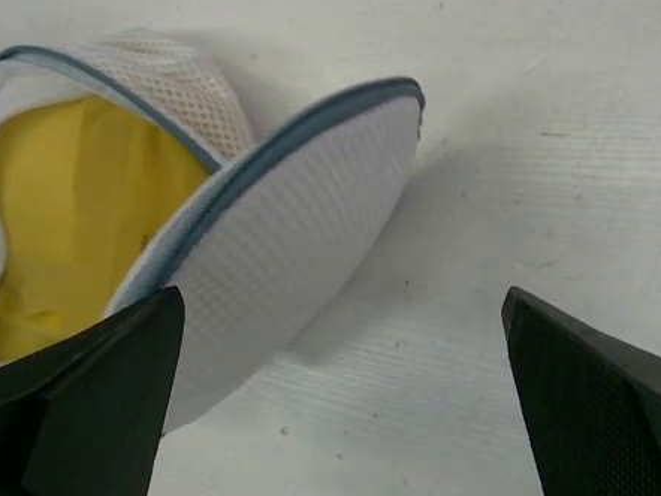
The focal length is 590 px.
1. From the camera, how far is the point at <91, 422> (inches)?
4.0 inches.
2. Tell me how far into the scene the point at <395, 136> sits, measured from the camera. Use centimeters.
19.4 centimeters.
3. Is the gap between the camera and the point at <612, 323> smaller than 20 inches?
Yes.
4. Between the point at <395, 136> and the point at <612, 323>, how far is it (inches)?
5.0 inches.
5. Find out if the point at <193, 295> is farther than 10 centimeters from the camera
Yes.
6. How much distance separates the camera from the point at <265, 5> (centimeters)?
30.6 centimeters.
